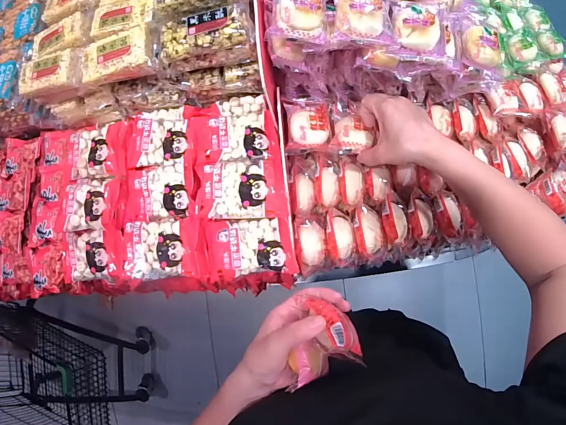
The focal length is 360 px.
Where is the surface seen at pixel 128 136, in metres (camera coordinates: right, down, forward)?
(-0.224, -0.102, 0.467)

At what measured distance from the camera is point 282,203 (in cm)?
42.8

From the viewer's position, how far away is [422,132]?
0.395 meters

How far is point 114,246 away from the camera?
1.415ft

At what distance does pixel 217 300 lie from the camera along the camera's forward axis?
1.541 m

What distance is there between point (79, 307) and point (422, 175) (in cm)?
170.2

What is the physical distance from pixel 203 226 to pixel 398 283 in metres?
1.329

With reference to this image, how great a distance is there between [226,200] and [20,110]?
13.47 inches

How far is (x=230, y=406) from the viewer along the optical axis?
367 mm

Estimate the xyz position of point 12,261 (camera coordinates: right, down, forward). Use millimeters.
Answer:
(-445, 95, 452)

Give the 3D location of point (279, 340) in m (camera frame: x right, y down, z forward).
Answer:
(-0.005, 0.129, 0.342)

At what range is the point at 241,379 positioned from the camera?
36.4 cm

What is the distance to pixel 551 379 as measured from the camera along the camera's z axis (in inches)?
7.99

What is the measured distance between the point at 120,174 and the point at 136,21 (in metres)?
0.201

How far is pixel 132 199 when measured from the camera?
0.445 meters

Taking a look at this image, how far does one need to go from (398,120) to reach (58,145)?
0.517 metres

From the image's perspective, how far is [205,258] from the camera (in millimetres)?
449
